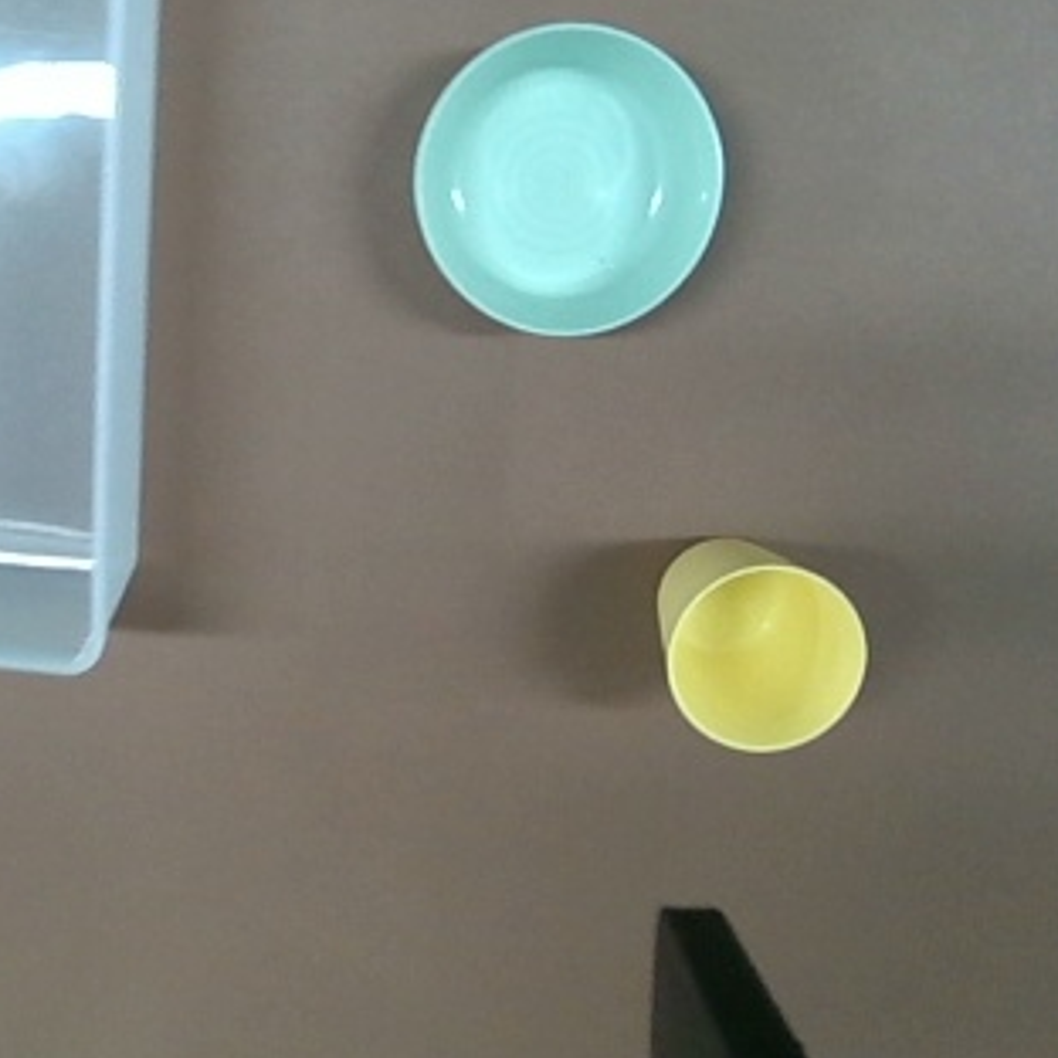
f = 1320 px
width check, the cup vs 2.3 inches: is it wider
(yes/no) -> Yes
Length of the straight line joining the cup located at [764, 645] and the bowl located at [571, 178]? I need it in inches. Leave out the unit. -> 8.7
